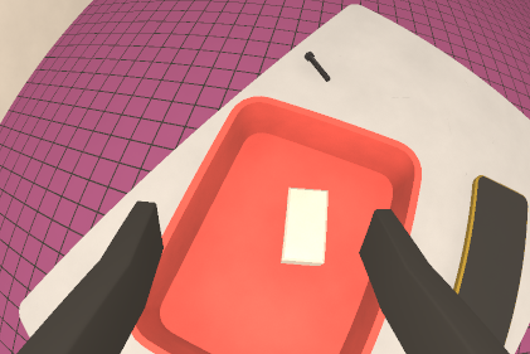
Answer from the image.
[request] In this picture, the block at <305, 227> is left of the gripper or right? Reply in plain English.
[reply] Aligning the TCP with the block at <305, 227> requires a shift to the right.
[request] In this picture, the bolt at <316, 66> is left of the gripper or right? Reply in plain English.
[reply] Aligning the TCP with the bolt at <316, 66> requires a shift to the right.
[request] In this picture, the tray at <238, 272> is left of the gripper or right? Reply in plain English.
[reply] Aligning the TCP with the tray at <238, 272> requires a shift to the left.
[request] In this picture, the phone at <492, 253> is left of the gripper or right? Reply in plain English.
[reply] Aligning the TCP with the phone at <492, 253> requires a shift to the right.
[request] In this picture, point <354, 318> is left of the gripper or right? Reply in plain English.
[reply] Aligning the TCP with point <354, 318> requires a shift to the right.
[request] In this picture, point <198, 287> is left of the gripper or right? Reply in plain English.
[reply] Aligning the TCP with point <198, 287> requires a shift to the left.
